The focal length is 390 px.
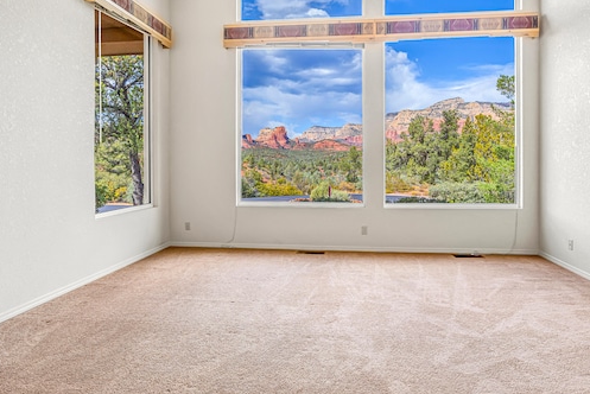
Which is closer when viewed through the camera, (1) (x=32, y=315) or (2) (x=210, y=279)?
(1) (x=32, y=315)

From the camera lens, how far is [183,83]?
5.19 m

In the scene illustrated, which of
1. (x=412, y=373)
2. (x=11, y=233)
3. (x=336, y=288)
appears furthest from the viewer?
(x=336, y=288)

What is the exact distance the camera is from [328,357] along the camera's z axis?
2.23m

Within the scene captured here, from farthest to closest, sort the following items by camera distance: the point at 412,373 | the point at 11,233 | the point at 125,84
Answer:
the point at 125,84, the point at 11,233, the point at 412,373

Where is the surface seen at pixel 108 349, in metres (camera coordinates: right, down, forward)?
(-1.07, 0.88, 2.39)

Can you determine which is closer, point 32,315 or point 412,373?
point 412,373

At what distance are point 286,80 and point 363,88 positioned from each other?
3.36ft

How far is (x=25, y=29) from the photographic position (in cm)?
295

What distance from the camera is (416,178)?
16.2 feet

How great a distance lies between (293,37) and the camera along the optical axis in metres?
4.87

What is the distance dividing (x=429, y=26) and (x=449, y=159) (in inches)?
65.1

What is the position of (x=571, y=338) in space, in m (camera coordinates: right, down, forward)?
(1.71, 0.87, 2.40)

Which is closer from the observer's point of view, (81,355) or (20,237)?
(81,355)

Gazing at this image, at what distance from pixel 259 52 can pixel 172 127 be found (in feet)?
4.95

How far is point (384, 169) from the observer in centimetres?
493

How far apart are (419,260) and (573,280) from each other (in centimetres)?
147

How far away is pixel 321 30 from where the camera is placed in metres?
4.82

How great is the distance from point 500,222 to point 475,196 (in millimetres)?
421

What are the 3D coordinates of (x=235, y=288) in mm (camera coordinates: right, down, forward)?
(-512, 798, 3528)

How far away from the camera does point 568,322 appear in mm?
2667

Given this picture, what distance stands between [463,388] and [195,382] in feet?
4.26

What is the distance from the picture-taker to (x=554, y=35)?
163 inches
